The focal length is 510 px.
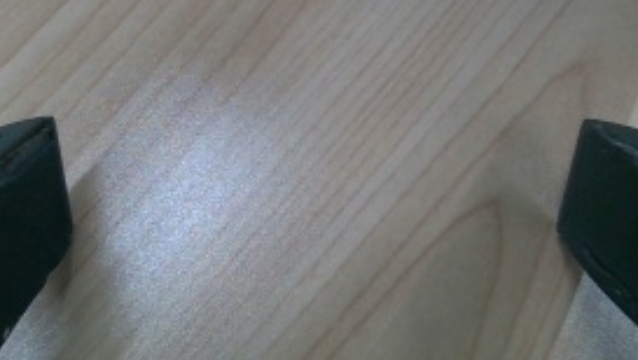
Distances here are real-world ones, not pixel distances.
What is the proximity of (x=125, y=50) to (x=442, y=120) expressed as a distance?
2.82 inches

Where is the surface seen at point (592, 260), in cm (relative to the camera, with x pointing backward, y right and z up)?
(-8.6, 4.4, -1.3)

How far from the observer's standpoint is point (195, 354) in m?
0.091

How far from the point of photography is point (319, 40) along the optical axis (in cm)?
11.4

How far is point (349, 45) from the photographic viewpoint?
114 mm

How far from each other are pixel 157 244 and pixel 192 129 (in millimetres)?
25

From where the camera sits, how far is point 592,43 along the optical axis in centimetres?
12.0

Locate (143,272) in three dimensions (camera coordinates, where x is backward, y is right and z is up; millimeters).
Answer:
(-94, -33, -17)

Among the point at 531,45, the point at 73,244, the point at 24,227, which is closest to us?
the point at 24,227

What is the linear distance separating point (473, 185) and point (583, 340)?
3.4 cm

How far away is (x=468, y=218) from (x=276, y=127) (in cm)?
4.3

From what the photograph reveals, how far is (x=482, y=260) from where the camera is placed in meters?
0.101

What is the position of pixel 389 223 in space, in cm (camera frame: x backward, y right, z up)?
(-10.2, 1.4, -0.8)

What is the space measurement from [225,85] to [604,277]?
7.8 cm

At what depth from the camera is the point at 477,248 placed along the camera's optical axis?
0.334 feet

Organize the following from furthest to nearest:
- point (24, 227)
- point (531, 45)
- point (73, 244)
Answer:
point (531, 45) > point (73, 244) > point (24, 227)

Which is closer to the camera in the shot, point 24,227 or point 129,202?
point 24,227

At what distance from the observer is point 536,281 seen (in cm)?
10.1

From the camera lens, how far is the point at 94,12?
11.1cm

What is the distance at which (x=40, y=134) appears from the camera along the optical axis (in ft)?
0.252

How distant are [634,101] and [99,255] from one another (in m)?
0.118

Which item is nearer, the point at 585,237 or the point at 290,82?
the point at 585,237
